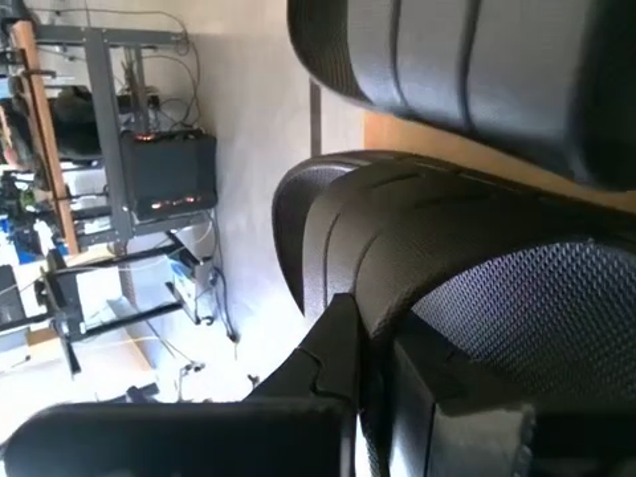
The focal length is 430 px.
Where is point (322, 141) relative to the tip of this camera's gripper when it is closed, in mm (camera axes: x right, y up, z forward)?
(8, 448, 1784)

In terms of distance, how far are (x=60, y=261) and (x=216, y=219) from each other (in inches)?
42.88

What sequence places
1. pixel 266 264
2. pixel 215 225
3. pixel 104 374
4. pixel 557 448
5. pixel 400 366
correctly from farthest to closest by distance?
pixel 104 374
pixel 215 225
pixel 266 264
pixel 400 366
pixel 557 448

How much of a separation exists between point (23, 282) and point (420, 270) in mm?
3446

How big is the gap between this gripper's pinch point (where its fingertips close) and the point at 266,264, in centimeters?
251.5

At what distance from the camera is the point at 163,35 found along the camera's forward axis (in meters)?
2.754

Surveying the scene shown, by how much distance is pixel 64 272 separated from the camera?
282.7 cm

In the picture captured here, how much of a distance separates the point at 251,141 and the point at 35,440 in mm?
2482

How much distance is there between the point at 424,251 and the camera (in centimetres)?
9.2

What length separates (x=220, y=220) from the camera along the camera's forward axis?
3.039 meters

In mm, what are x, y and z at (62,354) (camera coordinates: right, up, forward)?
(-1616, -736, 2751)

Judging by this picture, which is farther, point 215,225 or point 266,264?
point 215,225

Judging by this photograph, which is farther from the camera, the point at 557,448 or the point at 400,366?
the point at 400,366

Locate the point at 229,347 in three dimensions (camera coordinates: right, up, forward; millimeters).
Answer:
(-660, -823, 3244)

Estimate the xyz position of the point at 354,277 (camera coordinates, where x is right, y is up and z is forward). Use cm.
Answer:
(0.9, -1.0, 10.4)

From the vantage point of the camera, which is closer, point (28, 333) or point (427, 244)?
point (427, 244)

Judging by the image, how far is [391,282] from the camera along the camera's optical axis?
89mm

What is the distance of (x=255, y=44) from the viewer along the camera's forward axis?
2.175 m

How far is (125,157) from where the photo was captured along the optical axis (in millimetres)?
2649

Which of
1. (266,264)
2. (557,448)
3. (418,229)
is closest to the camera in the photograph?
(557,448)

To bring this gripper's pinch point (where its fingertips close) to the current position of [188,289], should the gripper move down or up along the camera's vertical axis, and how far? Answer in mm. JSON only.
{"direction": "down", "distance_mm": 385}

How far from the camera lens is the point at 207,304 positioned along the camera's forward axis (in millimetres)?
3448

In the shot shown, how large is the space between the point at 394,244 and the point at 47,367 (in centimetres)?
522.2

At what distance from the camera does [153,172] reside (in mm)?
2737

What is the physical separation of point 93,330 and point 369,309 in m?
3.440

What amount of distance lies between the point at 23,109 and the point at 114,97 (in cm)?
59.3

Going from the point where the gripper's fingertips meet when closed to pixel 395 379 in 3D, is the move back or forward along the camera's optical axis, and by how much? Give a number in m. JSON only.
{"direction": "back", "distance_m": 0.031}
